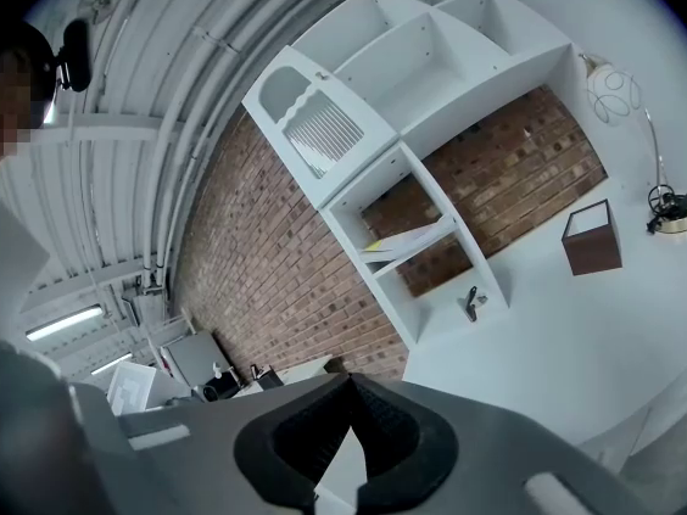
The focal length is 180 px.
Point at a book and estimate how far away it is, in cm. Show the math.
Pixel: (391, 248)
Endpoints: (362, 260), (454, 225)
Apparent size = sqrt((454 - 362)^2 + (260 - 225)^2) = 98 px
Physical size ≈ 25.1 cm
Depth = focal length * physical size / apparent size = 180 * 25.1 / 98 = 46.1 cm
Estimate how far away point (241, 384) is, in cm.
143.4
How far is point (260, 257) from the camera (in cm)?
114.5
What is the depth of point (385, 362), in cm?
95.9
